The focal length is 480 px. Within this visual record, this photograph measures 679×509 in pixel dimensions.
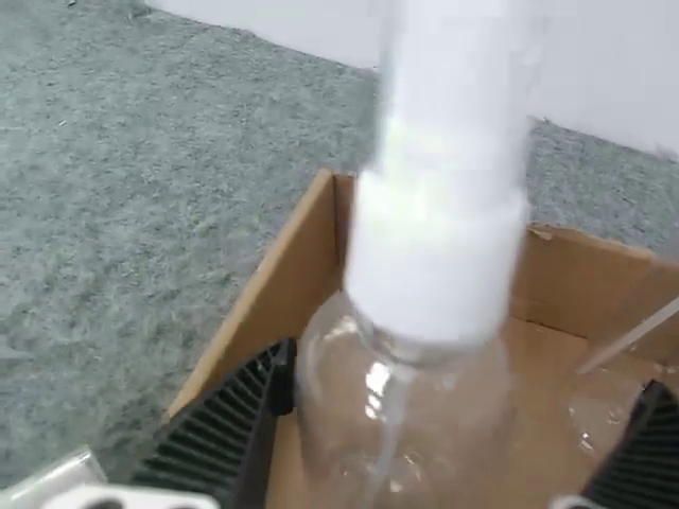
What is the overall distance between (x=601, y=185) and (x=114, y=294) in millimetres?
251

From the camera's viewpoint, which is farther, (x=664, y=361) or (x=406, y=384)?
(x=664, y=361)

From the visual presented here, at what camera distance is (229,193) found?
0.24m

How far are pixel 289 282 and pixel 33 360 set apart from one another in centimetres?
10.0

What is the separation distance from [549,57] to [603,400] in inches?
7.92

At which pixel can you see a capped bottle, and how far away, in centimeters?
[403, 425], 7.9 centimeters

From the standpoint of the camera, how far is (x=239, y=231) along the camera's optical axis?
224 mm

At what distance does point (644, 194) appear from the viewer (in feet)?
0.86

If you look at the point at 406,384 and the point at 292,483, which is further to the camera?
the point at 292,483

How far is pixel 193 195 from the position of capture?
0.780 feet

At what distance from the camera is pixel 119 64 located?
0.32m

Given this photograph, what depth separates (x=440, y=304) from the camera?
0.06 meters

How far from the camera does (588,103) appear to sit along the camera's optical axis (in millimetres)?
290

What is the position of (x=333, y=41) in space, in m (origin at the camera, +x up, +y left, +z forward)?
(0.149, 0.011, 0.334)

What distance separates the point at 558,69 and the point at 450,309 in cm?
27.7

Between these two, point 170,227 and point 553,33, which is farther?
point 553,33

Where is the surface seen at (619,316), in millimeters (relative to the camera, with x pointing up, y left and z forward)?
(-22, -98, 175)

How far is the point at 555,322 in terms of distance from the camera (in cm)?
19.5
